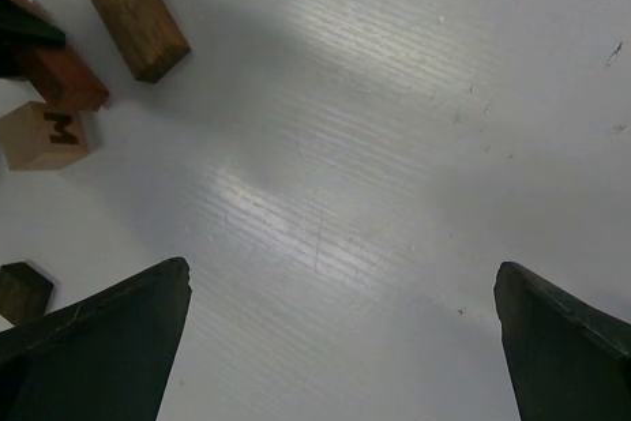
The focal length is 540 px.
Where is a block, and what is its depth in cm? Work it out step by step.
Location: (150, 41)
Edge pixels: (111, 35), (164, 4)
Apparent span = √((164 - 111)² + (35 - 4)²) = 61 px
Actual span ≈ 3.3 cm
Distance = focal length × actual span / apparent span = 540 × 3.3 / 61 = 29.2 cm
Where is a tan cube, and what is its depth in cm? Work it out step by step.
Location: (41, 136)
Edge pixels: (32, 103), (51, 170)
Apparent span = √((51 - 32)² + (170 - 103)²) = 70 px
Actual span ≈ 3.9 cm
Distance = focal length × actual span / apparent span = 540 × 3.9 / 70 = 30.1 cm
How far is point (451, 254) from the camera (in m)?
0.234
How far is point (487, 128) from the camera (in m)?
0.225
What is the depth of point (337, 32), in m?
0.246
